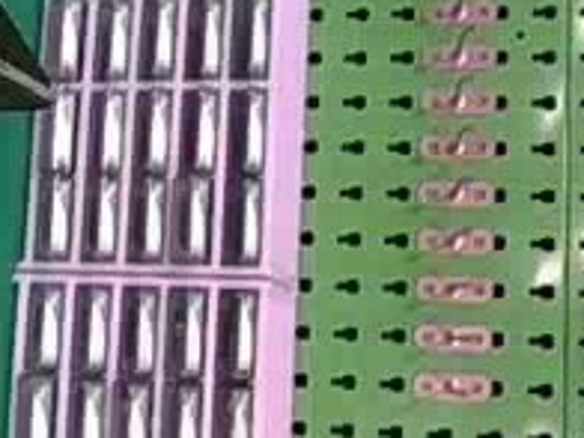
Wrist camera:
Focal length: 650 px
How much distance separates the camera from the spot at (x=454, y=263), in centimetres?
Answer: Close to 65.6 centimetres.
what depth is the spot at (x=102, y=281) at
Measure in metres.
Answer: It's about 0.552 metres away.
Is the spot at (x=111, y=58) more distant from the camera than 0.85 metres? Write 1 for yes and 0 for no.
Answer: 0
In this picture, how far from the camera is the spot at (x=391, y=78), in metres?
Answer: Maybe 0.703 metres.
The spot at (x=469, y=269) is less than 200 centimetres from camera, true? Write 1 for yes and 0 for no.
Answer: 1
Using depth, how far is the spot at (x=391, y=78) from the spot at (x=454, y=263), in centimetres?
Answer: Roughly 21.0 centimetres.
